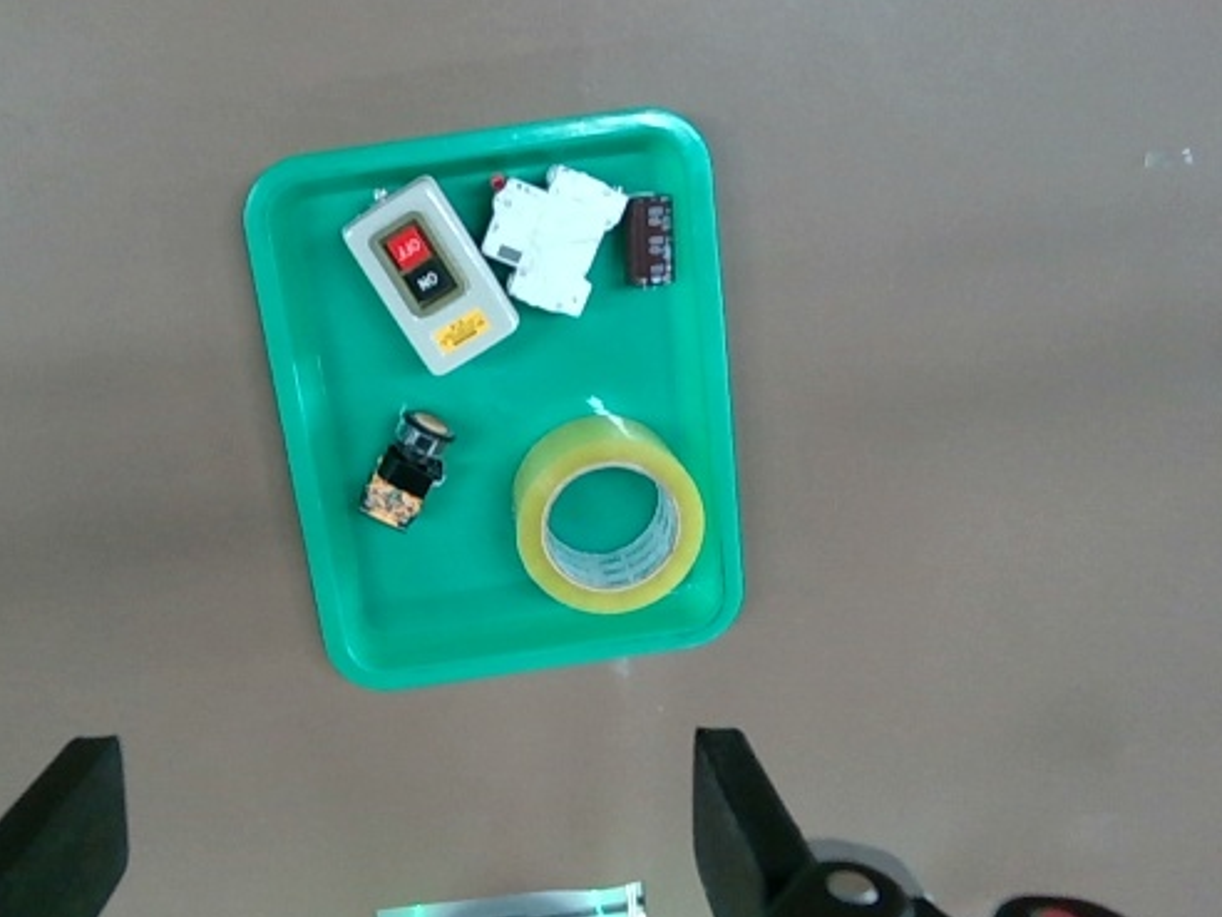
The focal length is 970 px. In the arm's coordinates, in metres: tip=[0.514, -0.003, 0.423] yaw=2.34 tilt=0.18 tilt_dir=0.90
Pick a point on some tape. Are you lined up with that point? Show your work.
Tape: at (634, 575)
Where the gripper would land: (438, 319)
Gap right in the image ≈ 0.113 m
Gap up in the image ≈ -0.162 m
Image right, in the arm's axes = (cos(yaw), sin(yaw)) = (cos(2.34), sin(2.34)) = (-0.696, 0.718)
Image up, in the arm's axes = (-sin(yaw), cos(yaw)) = (-0.718, -0.696)
Move = gap right × image right + gap up × image up = 0.113 × (-0.696, 0.718) + (-0.162) × (-0.718, -0.696) = (0.038, 0.194) m
New position = tip + move = (0.514, -0.003) + (0.038, 0.194) = (0.552, 0.191) m
Length of the move = √(0.038² + 0.194²) = 0.198 m
Lined up (within 0.02 m)? 0.198 ≥ 0.02, so no
